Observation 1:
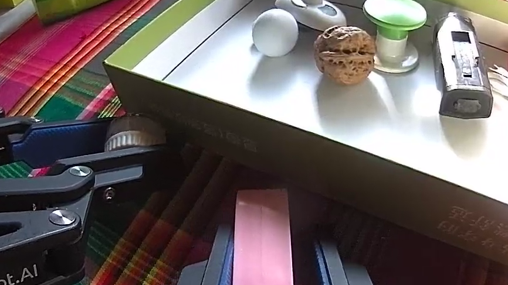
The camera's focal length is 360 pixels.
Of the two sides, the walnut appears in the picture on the right.
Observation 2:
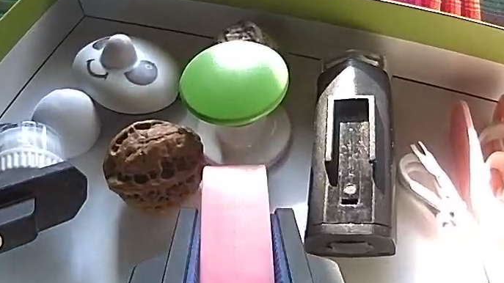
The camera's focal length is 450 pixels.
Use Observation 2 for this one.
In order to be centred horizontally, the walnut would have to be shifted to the right.
